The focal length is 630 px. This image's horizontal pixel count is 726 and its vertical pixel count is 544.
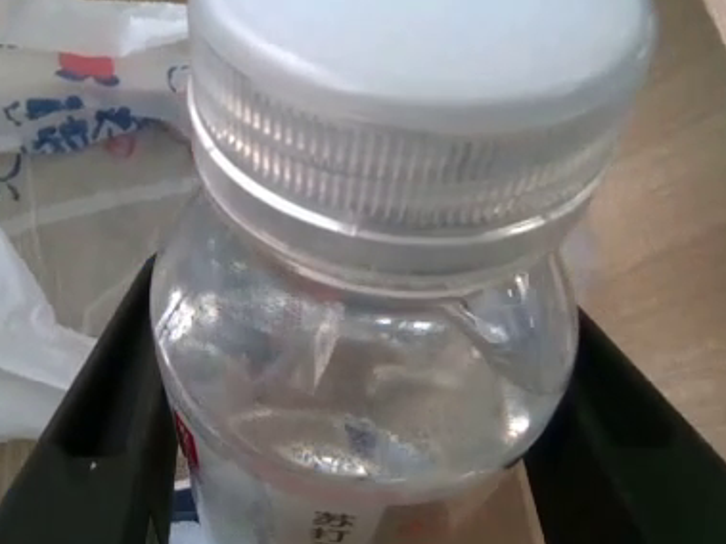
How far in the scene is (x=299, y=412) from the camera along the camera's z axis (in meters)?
0.08

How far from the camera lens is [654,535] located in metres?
0.07

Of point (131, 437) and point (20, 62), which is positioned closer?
point (131, 437)

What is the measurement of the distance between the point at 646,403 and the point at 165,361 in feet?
0.21

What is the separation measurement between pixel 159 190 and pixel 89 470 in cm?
29.1

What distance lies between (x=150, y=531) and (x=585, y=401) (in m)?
0.06

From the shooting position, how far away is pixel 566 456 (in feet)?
0.29

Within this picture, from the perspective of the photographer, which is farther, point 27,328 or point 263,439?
point 27,328

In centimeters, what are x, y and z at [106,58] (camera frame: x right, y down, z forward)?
(-12.5, -10.4, 29.4)

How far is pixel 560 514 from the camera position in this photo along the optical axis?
0.298 ft

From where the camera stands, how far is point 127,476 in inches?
2.85

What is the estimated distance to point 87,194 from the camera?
310 millimetres

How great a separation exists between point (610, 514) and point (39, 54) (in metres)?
0.29

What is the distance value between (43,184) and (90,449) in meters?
0.26

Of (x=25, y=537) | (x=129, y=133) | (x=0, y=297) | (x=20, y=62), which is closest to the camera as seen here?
(x=25, y=537)

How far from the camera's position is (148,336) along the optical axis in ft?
0.31

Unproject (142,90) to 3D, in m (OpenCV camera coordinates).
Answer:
(-0.114, -0.094, 0.316)

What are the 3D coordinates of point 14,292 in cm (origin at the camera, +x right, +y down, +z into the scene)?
(-9.5, 0.5, 16.0)

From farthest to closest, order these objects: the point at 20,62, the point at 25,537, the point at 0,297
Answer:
the point at 20,62, the point at 0,297, the point at 25,537

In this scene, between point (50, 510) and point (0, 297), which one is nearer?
point (50, 510)

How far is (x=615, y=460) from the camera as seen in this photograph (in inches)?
3.08

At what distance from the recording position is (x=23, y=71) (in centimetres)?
27.2
